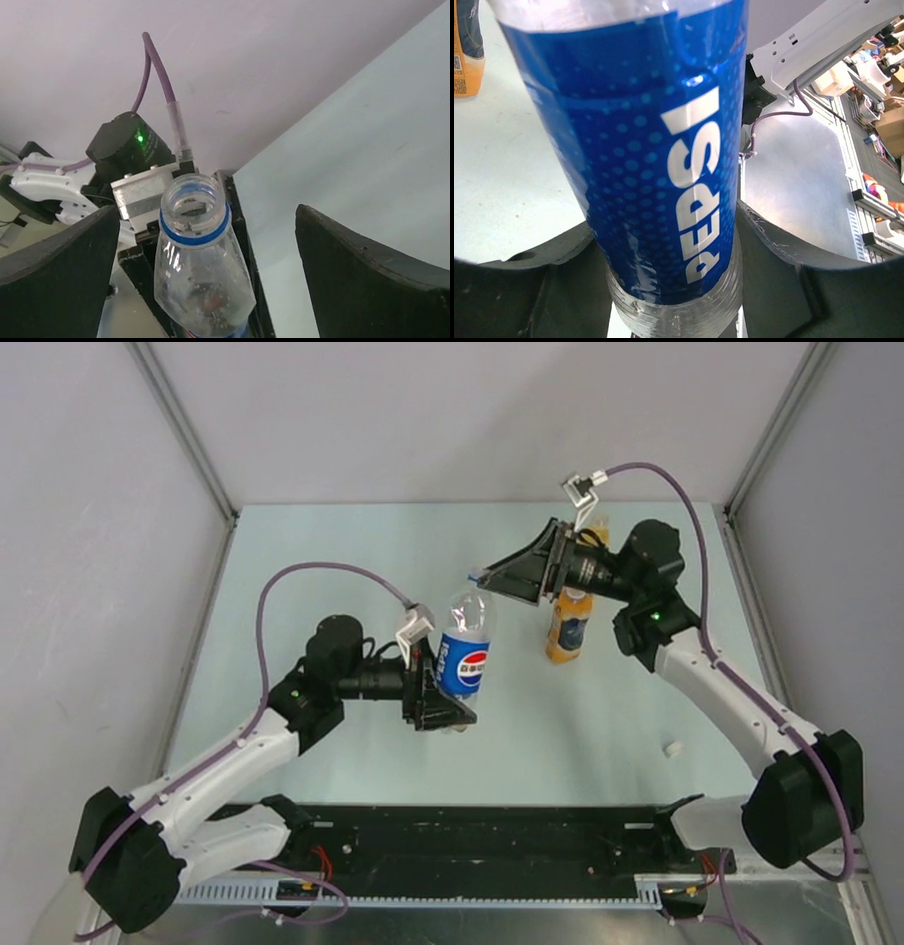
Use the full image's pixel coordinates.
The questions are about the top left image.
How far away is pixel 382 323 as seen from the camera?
7.7 cm

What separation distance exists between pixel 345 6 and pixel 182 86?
386 mm

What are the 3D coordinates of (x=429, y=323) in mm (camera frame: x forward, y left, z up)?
(61, -36, -27)

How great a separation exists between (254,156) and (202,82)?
247mm

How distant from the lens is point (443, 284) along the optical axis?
6.5 cm

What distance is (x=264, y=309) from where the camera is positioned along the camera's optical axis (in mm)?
556

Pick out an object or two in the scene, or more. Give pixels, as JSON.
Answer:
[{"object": "blue ring", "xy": [190, 240]}]

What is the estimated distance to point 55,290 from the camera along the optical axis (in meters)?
0.086

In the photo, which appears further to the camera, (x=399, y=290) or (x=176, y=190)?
(x=176, y=190)

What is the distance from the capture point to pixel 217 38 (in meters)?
0.718

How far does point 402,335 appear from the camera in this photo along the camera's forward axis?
69 mm

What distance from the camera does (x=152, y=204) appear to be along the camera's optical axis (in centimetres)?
24.4

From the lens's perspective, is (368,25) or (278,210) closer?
(278,210)

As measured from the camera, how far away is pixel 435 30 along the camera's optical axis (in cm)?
65.4

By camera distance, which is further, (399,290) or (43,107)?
(43,107)

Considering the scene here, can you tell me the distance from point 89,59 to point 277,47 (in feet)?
1.332

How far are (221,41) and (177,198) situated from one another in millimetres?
644

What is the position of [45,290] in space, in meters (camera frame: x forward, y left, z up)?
(0.081, 0.045, -0.030)
